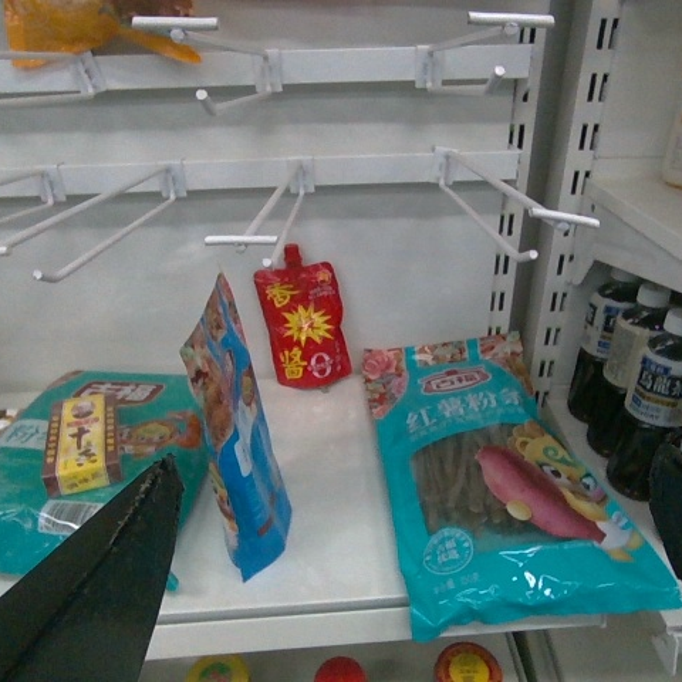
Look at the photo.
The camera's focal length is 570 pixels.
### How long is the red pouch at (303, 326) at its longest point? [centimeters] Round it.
approx. 17 cm

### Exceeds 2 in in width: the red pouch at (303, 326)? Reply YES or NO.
YES

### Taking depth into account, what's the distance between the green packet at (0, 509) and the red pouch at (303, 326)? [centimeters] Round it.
approx. 36 cm

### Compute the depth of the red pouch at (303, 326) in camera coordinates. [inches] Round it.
approx. 27 in

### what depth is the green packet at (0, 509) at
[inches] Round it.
approx. 18 in

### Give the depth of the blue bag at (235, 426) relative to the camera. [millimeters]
approx. 405 mm

